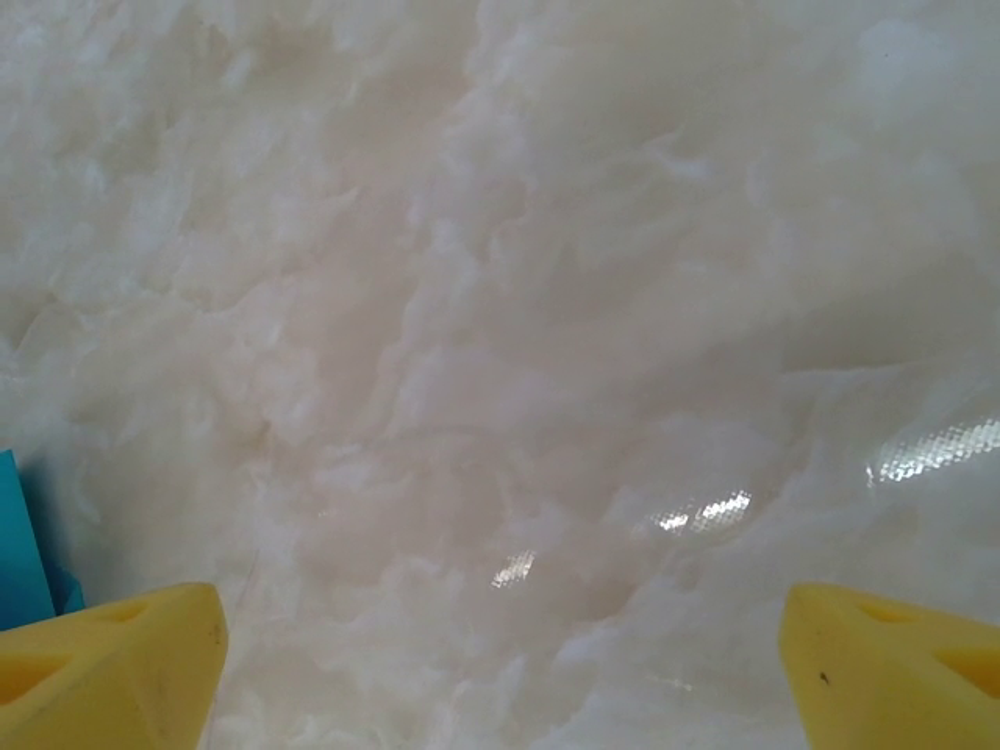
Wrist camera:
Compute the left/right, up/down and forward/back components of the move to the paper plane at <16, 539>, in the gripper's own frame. 16.6cm to the left; 6.7cm down; 9.6cm forward
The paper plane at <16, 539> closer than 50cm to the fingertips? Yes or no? Yes
